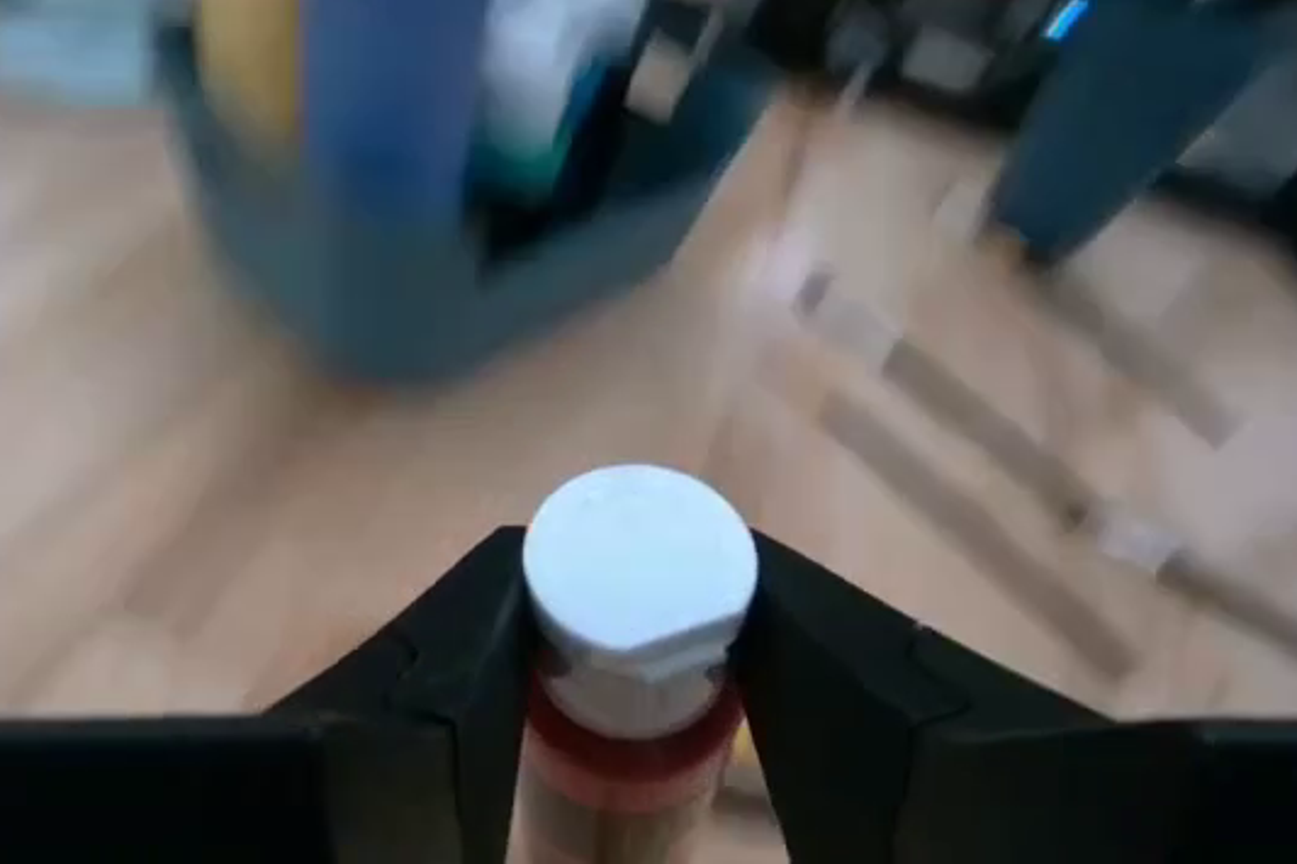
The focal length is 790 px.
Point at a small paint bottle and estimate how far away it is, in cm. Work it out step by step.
Position in the image: (641, 556)
Edges: (538, 662), (722, 668)
Size in pixels = √((722 - 538)² + (668 - 662)²) = 184 px
Actual size ≈ 2.1 cm
Distance = focal length · actual size / size in pixels = 790 · 2.1 / 184 = 9.0 cm
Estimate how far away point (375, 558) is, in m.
0.223
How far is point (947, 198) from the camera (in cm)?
47.7
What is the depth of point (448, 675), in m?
0.067
